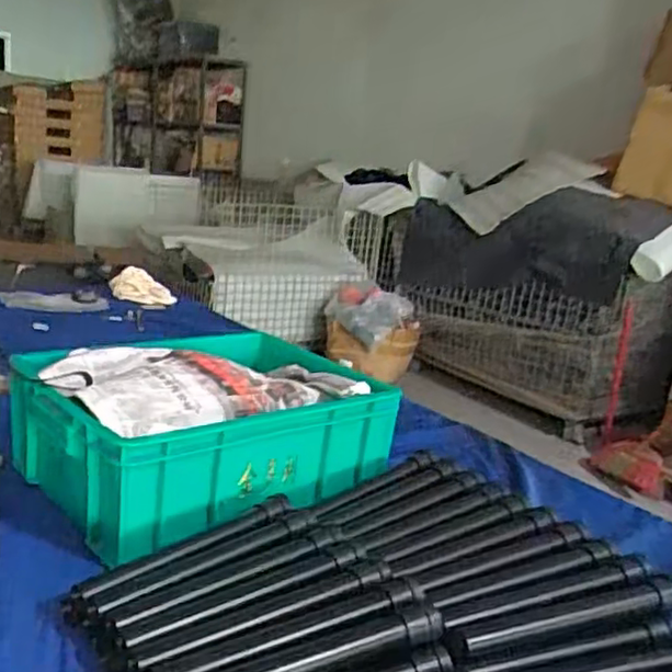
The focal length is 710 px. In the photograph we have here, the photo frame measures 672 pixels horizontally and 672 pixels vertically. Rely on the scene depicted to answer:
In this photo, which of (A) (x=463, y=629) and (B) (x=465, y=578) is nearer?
(A) (x=463, y=629)

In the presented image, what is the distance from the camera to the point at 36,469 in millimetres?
799

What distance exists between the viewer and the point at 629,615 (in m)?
0.674

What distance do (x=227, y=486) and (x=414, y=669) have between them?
271mm

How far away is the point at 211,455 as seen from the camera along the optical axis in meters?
0.709

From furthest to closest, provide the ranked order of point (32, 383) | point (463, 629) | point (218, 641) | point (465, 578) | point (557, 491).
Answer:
point (557, 491) → point (32, 383) → point (465, 578) → point (463, 629) → point (218, 641)

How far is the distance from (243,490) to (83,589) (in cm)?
21.8

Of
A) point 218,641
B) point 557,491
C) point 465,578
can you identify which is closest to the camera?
point 218,641

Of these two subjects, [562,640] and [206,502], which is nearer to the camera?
[562,640]

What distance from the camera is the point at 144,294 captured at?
177.7 cm

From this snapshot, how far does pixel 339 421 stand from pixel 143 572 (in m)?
0.302

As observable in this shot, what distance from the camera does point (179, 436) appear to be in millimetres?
681

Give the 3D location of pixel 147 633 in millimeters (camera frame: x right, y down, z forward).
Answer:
(-148, 235, 538)

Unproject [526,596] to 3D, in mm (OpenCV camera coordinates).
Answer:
(176, 244, 667)

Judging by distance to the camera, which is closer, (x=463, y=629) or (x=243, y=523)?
(x=463, y=629)

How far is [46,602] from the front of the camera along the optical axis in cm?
60.1

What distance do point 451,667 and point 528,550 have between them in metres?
0.189

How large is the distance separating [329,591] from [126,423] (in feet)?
0.845

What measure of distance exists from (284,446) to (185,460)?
5.15 inches

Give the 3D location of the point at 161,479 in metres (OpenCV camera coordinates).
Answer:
(-0.172, 0.143, 0.686)

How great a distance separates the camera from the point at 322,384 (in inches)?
35.66

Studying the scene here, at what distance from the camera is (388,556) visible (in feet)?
2.274

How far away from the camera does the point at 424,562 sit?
0.699 metres
